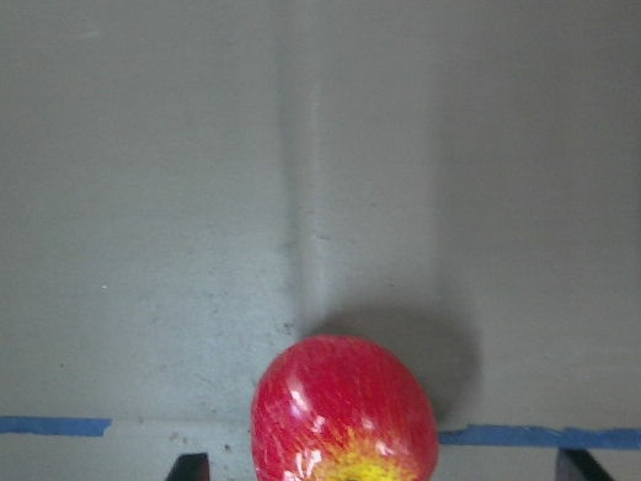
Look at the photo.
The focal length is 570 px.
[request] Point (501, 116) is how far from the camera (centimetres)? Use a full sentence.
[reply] The distance between the lens and point (501, 116) is 24.5 cm.
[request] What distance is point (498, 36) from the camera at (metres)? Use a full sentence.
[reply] The estimated depth of point (498, 36) from the camera is 0.241 m.
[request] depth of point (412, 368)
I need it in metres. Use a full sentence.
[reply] Seen from the camera, point (412, 368) lies at a depth of 0.265 m.
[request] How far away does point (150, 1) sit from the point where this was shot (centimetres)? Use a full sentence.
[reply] The distance from the camera to point (150, 1) is 26.9 cm.
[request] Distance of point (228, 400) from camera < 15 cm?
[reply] No.
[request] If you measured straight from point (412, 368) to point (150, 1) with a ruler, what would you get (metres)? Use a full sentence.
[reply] In the real scene, point (412, 368) and point (150, 1) are separated by 0.210 m, point to point.
